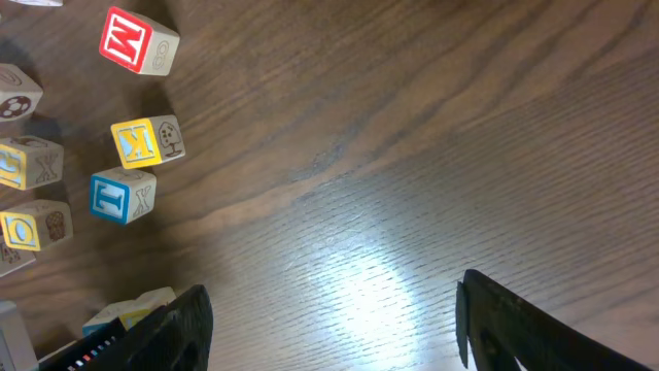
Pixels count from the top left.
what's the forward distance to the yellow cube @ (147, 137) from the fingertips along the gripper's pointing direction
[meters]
0.136
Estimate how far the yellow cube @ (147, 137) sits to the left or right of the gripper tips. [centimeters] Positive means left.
+11.6
